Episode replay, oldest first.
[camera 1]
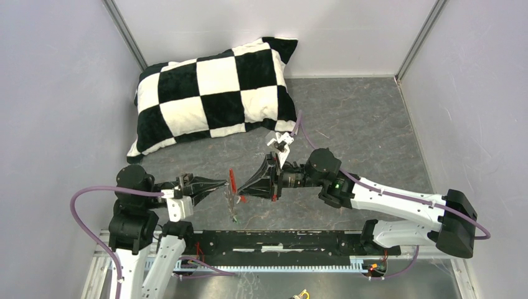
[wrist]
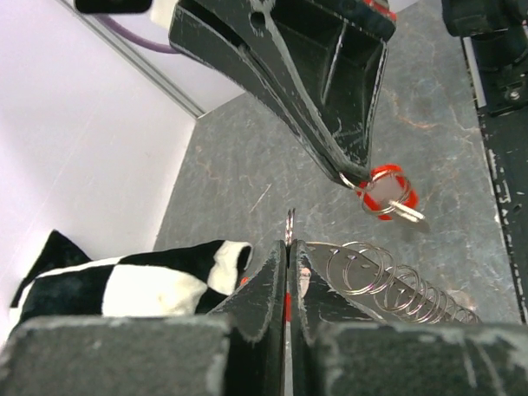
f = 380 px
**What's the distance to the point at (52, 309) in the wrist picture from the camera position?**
559 mm.

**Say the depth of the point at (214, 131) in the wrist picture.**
983 mm.

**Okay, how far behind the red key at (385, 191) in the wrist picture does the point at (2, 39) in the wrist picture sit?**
625 mm.

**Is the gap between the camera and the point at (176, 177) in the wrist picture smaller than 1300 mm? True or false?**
True.

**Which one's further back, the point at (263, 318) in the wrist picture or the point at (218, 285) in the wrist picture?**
The point at (218, 285) in the wrist picture.

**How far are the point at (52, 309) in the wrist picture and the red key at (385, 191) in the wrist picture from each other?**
562 mm.

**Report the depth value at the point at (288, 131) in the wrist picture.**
772 mm.

